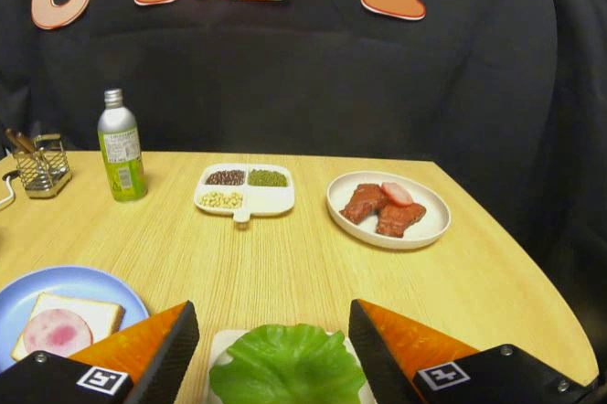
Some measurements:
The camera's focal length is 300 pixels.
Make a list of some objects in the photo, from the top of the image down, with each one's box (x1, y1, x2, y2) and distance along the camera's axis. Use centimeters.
- green bottle: [98, 89, 147, 201], 40.5 cm
- metal wire basket: [12, 133, 71, 198], 42.9 cm
- white divided tray: [194, 164, 294, 223], 46.0 cm
- white round plate: [326, 171, 451, 250], 41.8 cm
- cooked meat piece: [340, 184, 389, 224], 44.4 cm
- cooked meat piece: [376, 203, 426, 238], 41.0 cm
- white bread slice: [11, 292, 125, 361], 22.6 cm
- ham slice: [22, 309, 92, 357], 19.4 cm

